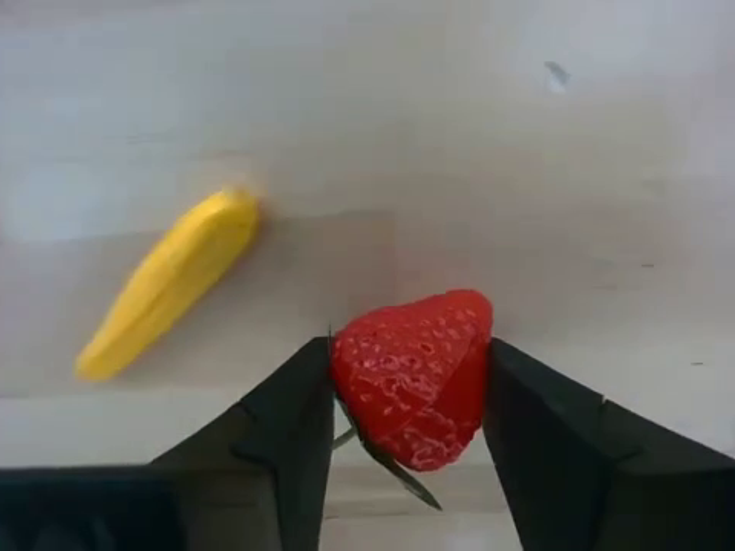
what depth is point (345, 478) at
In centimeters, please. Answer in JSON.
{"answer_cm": 14.2}
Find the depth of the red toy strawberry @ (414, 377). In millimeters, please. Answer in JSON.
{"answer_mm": 94}
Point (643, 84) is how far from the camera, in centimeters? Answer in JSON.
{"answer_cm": 9.2}
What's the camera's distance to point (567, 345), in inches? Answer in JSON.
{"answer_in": 4.7}
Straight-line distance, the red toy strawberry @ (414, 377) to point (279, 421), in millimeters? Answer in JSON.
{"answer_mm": 34}
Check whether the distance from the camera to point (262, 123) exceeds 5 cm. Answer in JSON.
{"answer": true}
